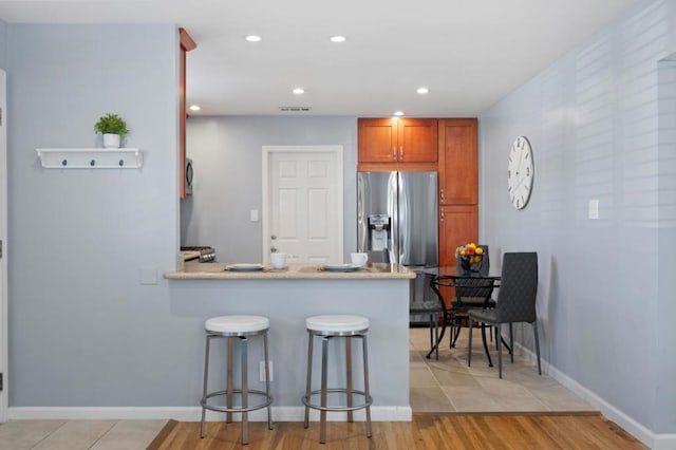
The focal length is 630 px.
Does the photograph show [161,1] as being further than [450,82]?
No

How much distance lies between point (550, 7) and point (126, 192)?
264 centimetres

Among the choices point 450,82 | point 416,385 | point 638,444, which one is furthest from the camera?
point 450,82

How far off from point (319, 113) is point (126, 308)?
360 cm

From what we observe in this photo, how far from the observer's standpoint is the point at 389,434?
345 centimetres

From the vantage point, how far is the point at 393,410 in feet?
12.1

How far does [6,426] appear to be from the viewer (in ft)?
11.7

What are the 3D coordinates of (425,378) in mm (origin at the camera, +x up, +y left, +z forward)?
(-1131, -641, 4625)

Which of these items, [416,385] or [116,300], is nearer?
[116,300]

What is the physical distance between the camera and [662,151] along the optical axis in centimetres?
321

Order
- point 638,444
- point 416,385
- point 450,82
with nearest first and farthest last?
point 638,444
point 416,385
point 450,82

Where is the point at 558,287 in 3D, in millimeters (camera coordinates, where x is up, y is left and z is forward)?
(-457, -1602, 4574)

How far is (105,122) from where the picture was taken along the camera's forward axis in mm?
3623

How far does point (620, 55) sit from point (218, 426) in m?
3.14

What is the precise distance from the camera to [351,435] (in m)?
3.43

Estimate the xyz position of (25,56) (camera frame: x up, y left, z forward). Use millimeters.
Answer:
(999, 1851, 3729)

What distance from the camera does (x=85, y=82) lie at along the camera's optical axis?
3729mm

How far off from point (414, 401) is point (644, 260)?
165 centimetres

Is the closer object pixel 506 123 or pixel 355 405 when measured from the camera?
pixel 355 405

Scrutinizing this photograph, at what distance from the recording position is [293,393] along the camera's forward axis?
3711 mm

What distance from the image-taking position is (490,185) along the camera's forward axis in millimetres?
6566

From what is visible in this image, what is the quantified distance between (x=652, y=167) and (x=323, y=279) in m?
1.87

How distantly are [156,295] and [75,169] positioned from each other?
2.91 ft
